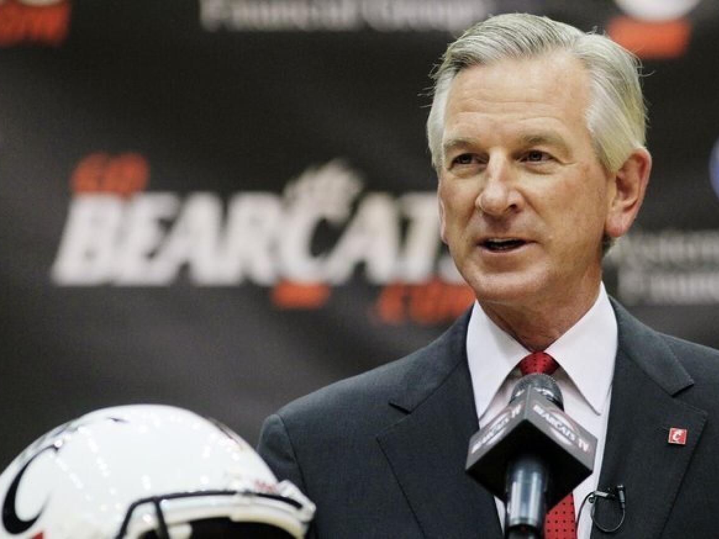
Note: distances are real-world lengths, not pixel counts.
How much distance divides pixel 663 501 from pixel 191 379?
3.44 meters

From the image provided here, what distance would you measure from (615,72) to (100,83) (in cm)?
312

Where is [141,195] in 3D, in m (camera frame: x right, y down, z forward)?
(-0.63, -0.21, 8.23)

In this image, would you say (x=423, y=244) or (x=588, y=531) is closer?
(x=588, y=531)

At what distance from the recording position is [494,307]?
17.8ft

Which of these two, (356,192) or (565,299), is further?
(356,192)

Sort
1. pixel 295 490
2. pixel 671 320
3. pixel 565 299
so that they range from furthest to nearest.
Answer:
pixel 671 320
pixel 565 299
pixel 295 490

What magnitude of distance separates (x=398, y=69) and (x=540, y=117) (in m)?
3.16

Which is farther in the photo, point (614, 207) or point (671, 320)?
point (671, 320)

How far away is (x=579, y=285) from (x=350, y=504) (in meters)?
0.68

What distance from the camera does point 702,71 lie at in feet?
27.0

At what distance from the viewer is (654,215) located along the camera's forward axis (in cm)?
819

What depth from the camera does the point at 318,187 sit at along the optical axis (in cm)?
821

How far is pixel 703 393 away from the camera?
519 centimetres

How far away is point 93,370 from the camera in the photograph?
26.8 ft

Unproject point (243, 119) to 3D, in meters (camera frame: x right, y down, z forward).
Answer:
(-0.34, -0.44, 8.41)

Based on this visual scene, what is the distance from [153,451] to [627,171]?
61.5 inches

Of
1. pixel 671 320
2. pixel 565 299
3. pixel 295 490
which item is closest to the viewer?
pixel 295 490

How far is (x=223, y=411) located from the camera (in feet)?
26.8

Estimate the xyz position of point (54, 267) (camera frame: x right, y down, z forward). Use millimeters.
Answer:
(-872, -4, 8173)

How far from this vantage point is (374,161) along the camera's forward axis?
27.1 feet

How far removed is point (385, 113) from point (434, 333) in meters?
0.69

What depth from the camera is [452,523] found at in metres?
4.97
